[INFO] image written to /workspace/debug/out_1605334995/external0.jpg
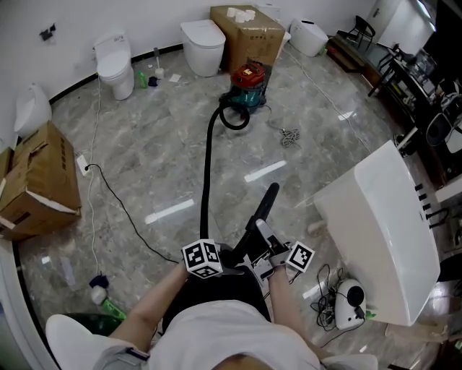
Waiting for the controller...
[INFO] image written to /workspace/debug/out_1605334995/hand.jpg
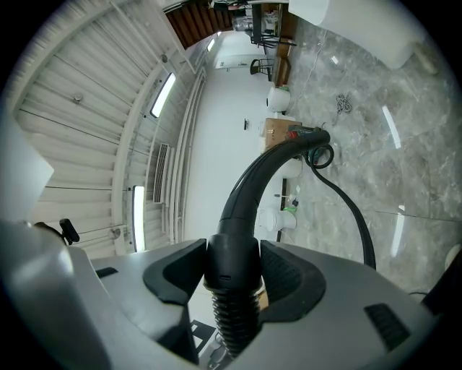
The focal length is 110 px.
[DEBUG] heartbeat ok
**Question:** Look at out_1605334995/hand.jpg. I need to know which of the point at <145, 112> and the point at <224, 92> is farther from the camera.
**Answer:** the point at <224, 92>

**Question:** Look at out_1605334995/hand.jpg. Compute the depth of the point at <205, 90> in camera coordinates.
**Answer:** 2.85 meters

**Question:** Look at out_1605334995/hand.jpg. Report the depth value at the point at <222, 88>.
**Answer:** 2.77 meters

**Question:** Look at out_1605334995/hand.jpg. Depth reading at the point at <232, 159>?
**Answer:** 2.60 meters

